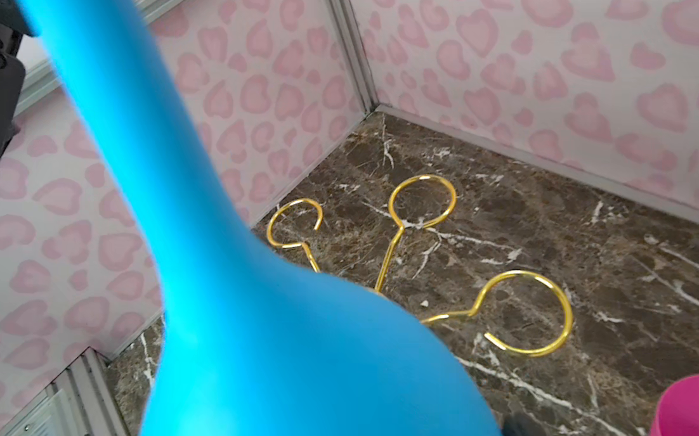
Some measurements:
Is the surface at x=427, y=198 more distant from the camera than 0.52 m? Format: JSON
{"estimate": true}
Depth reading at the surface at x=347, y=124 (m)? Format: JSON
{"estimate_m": 0.982}
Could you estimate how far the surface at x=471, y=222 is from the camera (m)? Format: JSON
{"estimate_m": 0.671}
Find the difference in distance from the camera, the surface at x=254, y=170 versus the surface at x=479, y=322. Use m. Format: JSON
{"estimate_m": 0.289}
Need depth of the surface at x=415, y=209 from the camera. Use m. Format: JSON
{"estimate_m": 0.720}
